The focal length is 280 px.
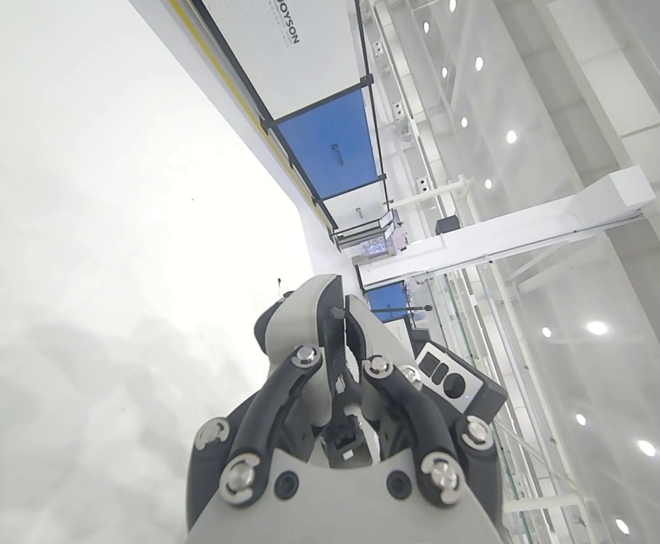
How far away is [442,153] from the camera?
16.151 feet

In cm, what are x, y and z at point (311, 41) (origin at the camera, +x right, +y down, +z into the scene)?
(-12.0, -151.8, 188.8)

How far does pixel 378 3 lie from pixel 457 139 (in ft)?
8.902

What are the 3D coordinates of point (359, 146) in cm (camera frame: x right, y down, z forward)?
(31.1, -127.2, 284.4)

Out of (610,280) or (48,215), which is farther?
(610,280)

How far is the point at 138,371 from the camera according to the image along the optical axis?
0.208m

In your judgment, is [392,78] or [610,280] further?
[392,78]

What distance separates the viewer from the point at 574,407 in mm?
3275

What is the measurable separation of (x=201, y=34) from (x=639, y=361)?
4.439 m

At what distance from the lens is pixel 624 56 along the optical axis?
2.127 metres

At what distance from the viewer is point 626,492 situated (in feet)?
8.114

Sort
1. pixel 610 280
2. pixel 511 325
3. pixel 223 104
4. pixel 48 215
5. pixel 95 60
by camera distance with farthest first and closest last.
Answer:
1. pixel 511 325
2. pixel 610 280
3. pixel 223 104
4. pixel 95 60
5. pixel 48 215

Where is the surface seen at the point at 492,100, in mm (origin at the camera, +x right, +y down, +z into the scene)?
(2237, -2360, 3754)

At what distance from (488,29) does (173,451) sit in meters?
5.098

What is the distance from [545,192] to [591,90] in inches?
47.97

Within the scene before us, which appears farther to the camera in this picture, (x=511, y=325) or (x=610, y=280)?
(x=511, y=325)

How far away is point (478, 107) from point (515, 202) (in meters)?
1.510

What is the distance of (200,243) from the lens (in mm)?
333

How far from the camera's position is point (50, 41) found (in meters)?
0.217

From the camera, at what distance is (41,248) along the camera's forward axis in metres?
0.175

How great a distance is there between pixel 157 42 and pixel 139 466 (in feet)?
1.531

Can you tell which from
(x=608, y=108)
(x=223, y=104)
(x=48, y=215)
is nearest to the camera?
(x=48, y=215)

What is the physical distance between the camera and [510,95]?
344.8 centimetres
